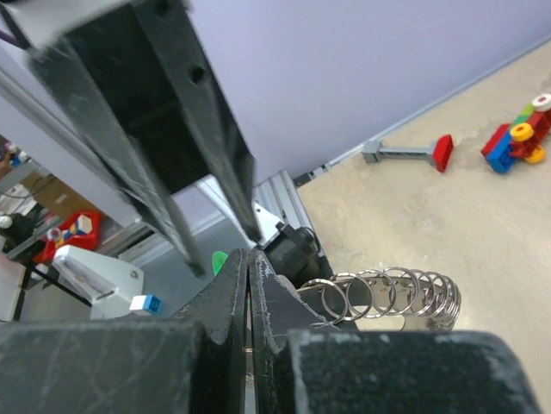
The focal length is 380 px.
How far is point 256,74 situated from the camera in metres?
0.713

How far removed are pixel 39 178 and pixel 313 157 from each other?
0.771 meters

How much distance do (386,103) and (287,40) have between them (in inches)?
10.45

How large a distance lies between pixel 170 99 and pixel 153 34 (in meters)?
0.036

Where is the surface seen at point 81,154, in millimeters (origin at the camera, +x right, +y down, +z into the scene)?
(-368, -99, 686)

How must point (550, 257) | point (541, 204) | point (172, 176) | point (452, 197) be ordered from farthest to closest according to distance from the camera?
1. point (452, 197)
2. point (541, 204)
3. point (550, 257)
4. point (172, 176)

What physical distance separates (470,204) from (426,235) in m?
0.083

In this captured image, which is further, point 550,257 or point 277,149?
point 277,149

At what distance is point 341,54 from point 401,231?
0.352 meters

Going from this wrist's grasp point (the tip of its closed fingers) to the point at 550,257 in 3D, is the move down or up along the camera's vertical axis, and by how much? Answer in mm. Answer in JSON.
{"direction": "down", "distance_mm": 40}

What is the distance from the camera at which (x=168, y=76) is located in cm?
16.9

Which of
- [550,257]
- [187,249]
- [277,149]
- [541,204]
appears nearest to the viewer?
[187,249]

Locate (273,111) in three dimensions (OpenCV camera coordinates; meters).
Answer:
(-0.005, -0.195, 0.771)

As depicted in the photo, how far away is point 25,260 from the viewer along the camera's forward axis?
5.045ft

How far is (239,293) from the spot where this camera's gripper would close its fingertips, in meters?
0.051

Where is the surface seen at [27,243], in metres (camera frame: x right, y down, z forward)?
(-0.971, 0.144, 1.397)

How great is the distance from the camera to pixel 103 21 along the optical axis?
0.550 feet

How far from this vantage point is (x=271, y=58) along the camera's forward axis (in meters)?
0.700

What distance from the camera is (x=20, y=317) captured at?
260.3cm

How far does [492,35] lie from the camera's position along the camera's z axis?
0.769 m

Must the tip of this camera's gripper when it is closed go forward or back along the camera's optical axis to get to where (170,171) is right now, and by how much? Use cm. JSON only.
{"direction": "forward", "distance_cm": 6.6}

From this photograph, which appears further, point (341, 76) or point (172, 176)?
point (341, 76)

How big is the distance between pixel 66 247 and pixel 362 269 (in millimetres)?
583

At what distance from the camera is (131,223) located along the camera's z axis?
44.16 inches

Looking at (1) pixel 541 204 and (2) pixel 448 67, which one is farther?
(2) pixel 448 67

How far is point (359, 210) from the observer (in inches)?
28.21

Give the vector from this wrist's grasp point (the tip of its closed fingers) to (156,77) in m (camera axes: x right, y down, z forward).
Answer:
(-0.050, -0.094, 0.040)
